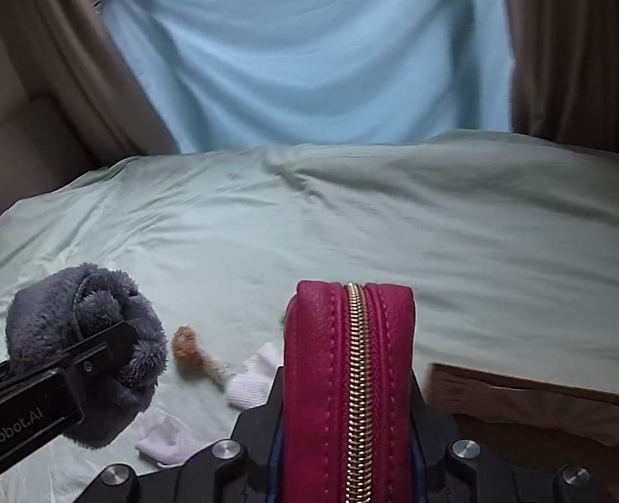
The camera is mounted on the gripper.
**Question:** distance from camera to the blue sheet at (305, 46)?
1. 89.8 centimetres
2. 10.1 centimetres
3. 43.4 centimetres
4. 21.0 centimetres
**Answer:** 1

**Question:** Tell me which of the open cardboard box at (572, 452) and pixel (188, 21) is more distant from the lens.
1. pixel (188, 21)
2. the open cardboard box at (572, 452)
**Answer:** 1

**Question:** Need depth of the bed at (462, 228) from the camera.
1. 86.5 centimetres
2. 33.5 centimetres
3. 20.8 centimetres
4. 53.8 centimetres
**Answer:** 4

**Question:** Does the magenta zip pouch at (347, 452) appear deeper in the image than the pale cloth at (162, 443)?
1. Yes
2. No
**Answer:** 2

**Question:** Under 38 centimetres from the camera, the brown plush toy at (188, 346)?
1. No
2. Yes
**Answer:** 1

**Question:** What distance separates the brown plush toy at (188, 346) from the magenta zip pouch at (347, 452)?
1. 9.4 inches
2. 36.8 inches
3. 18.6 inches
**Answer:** 3

